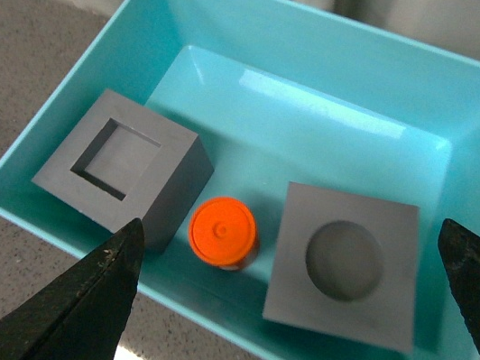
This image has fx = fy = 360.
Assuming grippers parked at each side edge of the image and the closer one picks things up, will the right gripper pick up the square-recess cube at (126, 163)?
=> no
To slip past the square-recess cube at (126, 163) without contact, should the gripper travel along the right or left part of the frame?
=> right
